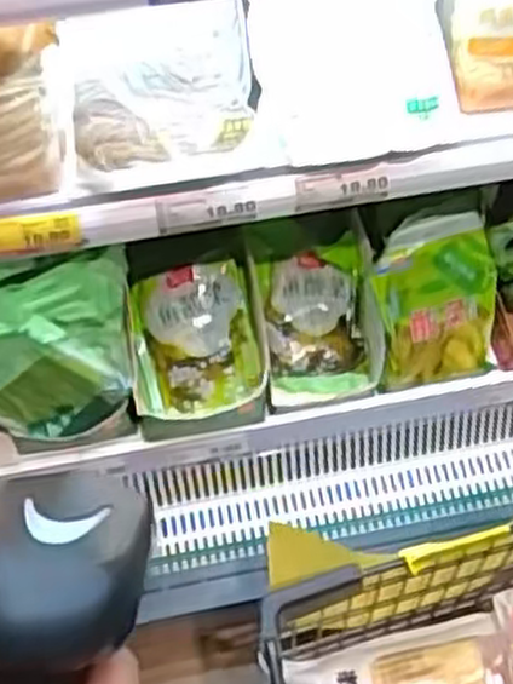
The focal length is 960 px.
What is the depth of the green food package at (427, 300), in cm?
106.9
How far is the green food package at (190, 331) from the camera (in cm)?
105.7
